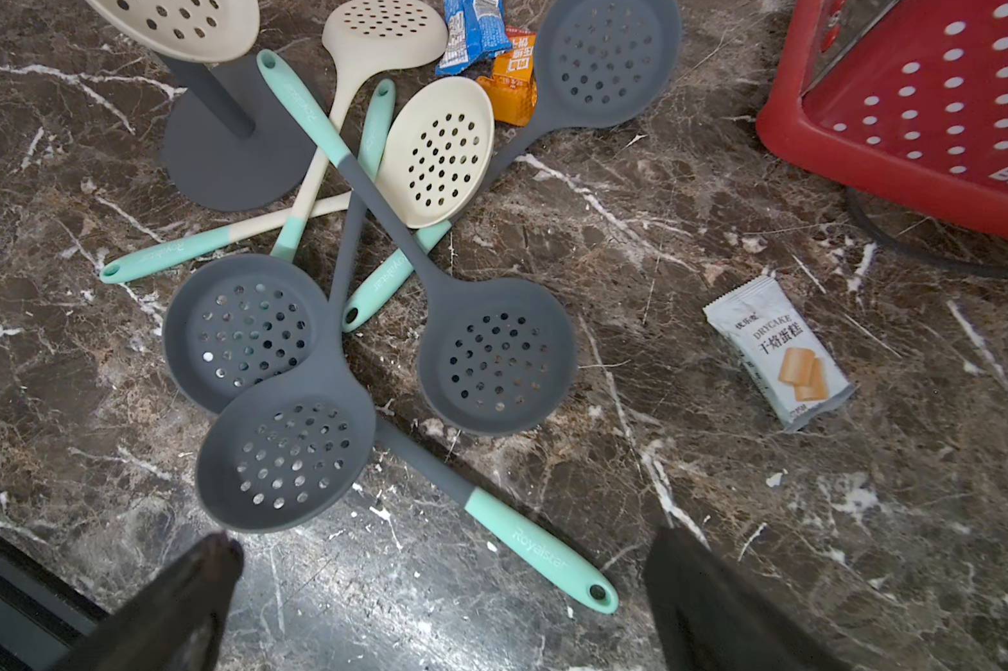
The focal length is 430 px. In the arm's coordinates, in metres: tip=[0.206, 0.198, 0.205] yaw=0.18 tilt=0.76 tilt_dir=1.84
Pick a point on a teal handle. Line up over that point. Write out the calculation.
Teal handle: at (536, 546)
Where the gripper would land: (470, 485)
Gap right in the image ≈ 0.039 m
Gap up in the image ≈ -0.031 m
Image right, in the arm's axes = (cos(yaw), sin(yaw)) = (cos(0.18), sin(0.18)) = (0.984, 0.179)
Image up, in the arm's axes = (-sin(yaw), cos(yaw)) = (-0.179, 0.984)
Move = gap right * image right + gap up * image up = 0.039 * (0.984, 0.179) + (-0.031) * (-0.179, 0.984) = (0.044, -0.024) m
Goal = tip + move = (0.206, 0.198) + (0.044, -0.024) = (0.250, 0.174) m
Length of the move = sqrt(0.044^2 + (-0.024)^2) = 0.050 m
Lined up before moving (within 0.02 m)? 0.050 >= 0.02, so no
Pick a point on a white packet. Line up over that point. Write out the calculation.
White packet: at (779, 352)
Where the gripper would land: (470, 485)
Gap right in the image ≈ 0.195 m
Gap up in the image ≈ 0.076 m
Image right, in the arm's axes = (cos(yaw), sin(yaw)) = (cos(0.18), sin(0.18)) = (0.984, 0.179)
Image up, in the arm's axes = (-sin(yaw), cos(yaw)) = (-0.179, 0.984)
Move = gap right * image right + gap up * image up = 0.195 * (0.984, 0.179) + 0.076 * (-0.179, 0.984) = (0.178, 0.110) m
Goal = tip + move = (0.206, 0.198) + (0.178, 0.110) = (0.384, 0.308) m
Length of the move = sqrt(0.178^2 + 0.110^2) = 0.209 m
Lined up before moving (within 0.02 m)? 0.209 >= 0.02, so no
